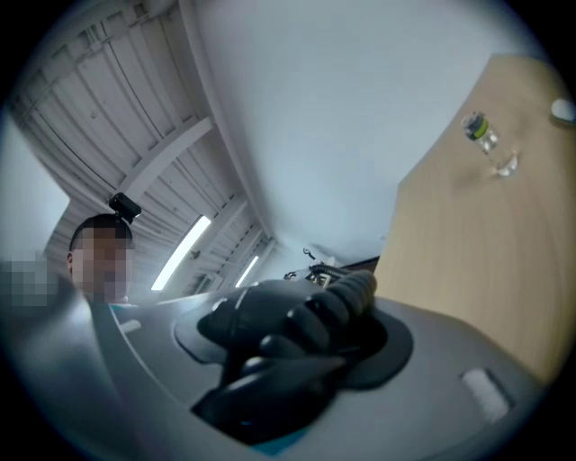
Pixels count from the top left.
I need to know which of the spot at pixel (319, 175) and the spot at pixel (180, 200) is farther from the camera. the spot at pixel (180, 200)
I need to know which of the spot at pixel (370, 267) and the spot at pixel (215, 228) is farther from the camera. the spot at pixel (215, 228)
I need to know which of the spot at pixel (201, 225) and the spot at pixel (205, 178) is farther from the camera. the spot at pixel (205, 178)
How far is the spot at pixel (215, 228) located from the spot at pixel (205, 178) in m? about 0.90 metres
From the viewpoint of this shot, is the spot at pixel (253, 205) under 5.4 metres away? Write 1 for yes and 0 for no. 1
